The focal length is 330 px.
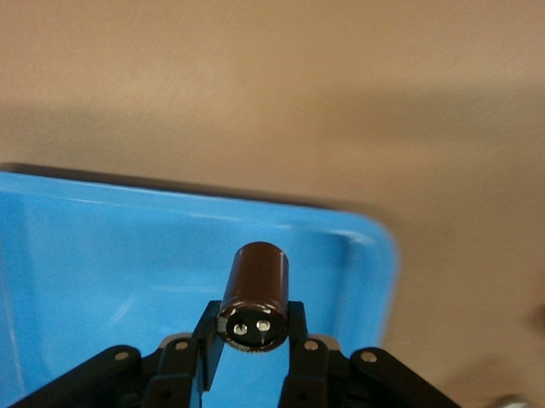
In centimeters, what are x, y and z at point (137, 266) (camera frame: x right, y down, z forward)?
(-10.8, 4.6, 25.8)

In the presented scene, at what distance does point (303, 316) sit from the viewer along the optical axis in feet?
0.475

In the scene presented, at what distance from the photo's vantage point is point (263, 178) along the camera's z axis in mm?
230

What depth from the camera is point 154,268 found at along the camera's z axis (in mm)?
258

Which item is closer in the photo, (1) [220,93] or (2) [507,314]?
(1) [220,93]

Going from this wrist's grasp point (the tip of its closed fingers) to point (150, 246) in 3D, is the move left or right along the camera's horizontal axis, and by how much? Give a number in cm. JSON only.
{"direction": "left", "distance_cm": 8.5}

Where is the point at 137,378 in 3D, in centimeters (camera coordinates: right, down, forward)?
(-4.5, 5.6, 10.7)

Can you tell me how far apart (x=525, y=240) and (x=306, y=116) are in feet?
0.581

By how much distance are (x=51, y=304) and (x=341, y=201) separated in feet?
0.833

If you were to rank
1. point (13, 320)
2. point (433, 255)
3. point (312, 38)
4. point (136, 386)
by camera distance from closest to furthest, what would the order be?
point (136, 386) < point (312, 38) < point (433, 255) < point (13, 320)

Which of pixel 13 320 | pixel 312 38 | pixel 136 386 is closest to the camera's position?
pixel 136 386

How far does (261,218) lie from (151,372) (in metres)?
0.112

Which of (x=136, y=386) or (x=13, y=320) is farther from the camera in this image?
(x=13, y=320)

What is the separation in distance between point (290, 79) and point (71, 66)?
144 millimetres

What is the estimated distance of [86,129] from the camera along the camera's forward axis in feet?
0.747

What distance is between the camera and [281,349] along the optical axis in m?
0.273

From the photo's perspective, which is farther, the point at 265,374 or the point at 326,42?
the point at 265,374

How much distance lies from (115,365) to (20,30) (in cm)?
22.5

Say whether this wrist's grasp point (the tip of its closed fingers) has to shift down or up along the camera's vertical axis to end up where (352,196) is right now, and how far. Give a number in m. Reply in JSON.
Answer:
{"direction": "up", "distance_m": 0.070}

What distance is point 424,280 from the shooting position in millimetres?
246

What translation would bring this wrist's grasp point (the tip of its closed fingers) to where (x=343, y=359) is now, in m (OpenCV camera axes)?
(0.035, -0.008, -0.047)

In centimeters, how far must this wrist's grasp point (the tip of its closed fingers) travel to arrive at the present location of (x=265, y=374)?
14.3

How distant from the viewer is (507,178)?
218 mm

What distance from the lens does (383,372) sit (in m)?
0.101

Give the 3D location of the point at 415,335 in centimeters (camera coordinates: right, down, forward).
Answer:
(11.1, 10.2, 26.1)

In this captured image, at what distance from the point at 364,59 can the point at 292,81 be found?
0.046 meters

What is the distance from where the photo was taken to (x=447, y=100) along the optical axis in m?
0.206
